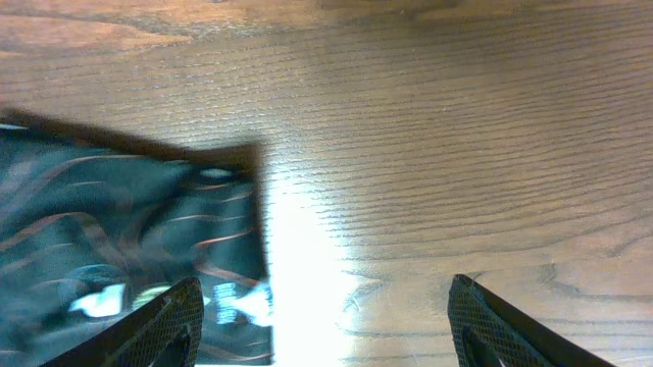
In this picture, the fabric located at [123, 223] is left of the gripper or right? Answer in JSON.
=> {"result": "left"}
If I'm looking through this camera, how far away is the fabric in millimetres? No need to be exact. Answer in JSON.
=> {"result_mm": 219}
